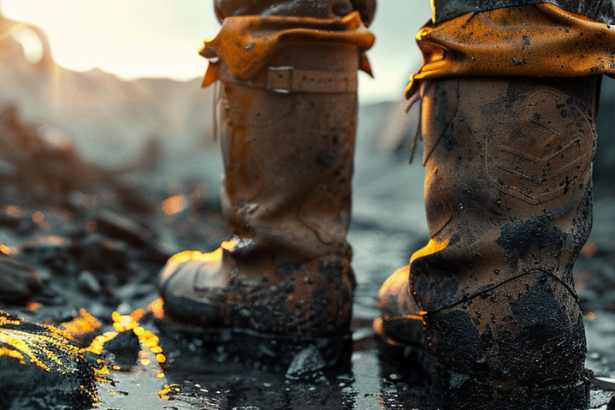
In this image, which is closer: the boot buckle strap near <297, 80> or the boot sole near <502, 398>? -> boot sole
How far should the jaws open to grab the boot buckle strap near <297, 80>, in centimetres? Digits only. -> 2.4
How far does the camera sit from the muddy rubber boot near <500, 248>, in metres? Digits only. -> 0.594
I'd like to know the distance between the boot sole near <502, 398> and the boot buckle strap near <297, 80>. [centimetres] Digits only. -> 35.0
